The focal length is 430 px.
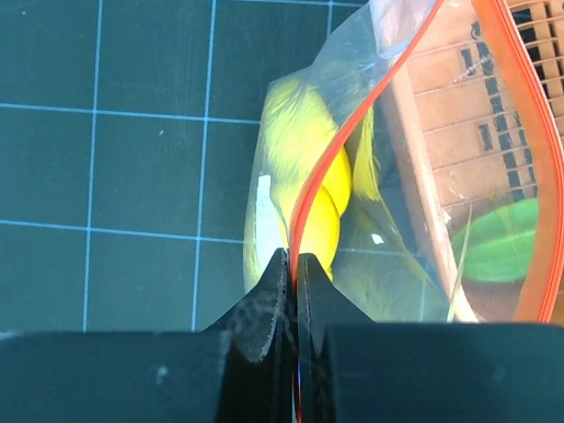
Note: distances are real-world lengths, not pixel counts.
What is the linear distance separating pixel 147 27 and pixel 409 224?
29.0 cm

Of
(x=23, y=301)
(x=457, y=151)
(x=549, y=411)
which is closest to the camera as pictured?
(x=549, y=411)

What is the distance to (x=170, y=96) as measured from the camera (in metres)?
0.39

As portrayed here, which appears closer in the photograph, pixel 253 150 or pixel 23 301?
pixel 253 150

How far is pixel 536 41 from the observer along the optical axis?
341mm

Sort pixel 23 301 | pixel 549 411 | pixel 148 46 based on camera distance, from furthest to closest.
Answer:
pixel 23 301, pixel 148 46, pixel 549 411

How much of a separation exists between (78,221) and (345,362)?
0.42 m

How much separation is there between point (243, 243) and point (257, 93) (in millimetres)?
135

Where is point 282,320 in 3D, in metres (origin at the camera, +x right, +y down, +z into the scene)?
(0.000, 0.022, 0.087)

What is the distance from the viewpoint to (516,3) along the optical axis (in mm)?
338

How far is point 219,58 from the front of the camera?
38.4 centimetres

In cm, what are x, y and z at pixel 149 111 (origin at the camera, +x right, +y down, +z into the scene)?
(-11.9, -9.0, 39.3)

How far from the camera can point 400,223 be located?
0.37m

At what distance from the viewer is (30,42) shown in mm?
399

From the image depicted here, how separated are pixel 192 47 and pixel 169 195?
13.4 cm

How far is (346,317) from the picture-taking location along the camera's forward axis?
8.7cm

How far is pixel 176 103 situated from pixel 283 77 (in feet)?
0.32

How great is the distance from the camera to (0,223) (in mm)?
414

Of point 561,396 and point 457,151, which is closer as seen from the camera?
point 561,396

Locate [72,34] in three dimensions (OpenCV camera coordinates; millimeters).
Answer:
(-189, -160, 395)

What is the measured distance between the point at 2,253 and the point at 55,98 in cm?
15.4

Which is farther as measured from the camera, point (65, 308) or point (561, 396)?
point (65, 308)

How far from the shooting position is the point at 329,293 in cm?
10.3
